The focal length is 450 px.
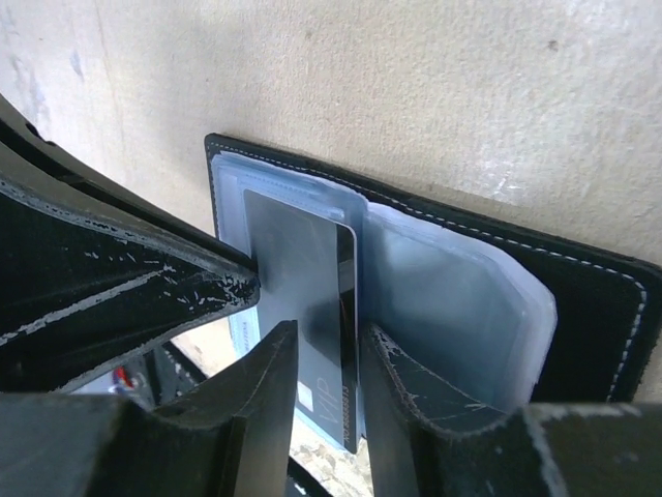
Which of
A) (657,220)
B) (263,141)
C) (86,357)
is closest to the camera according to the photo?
(657,220)

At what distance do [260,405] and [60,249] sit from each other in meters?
0.08

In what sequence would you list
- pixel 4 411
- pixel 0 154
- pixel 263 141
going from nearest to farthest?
pixel 4 411
pixel 0 154
pixel 263 141

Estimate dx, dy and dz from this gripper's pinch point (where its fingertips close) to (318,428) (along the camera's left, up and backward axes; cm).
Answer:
(0.4, -4.0, -2.2)

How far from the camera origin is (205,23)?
0.16 meters

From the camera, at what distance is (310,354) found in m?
0.16

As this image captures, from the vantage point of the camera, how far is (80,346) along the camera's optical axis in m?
0.13

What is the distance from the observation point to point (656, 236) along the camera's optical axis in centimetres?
8.3

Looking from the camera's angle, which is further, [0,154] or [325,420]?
[325,420]

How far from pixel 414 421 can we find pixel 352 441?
0.10 m

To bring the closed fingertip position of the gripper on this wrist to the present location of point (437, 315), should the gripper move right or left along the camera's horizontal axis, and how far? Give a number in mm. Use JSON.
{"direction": "right", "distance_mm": 29}

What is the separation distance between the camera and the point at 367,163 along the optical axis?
12.9cm

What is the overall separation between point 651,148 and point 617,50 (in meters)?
0.02

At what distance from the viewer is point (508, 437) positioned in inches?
1.31

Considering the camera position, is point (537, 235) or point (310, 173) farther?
point (310, 173)

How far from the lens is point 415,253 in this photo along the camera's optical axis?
118 millimetres

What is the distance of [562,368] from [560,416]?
7.6 centimetres

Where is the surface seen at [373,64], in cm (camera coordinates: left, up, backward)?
(-1.1, 4.7, -11.6)

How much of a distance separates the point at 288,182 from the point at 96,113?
0.19m

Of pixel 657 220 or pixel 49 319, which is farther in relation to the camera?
pixel 49 319

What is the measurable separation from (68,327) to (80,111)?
0.716ft

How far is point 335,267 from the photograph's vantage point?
134mm

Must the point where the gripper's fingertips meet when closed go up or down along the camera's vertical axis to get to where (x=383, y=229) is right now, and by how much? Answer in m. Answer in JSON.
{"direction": "up", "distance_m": 0.033}

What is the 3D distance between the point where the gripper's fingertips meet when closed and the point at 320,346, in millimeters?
7

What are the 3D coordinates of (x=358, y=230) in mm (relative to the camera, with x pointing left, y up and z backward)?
(-8, 5, -129)

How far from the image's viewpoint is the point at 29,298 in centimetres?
12.0

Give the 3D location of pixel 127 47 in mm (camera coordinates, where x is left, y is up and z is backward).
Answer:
(96, 95, -213)
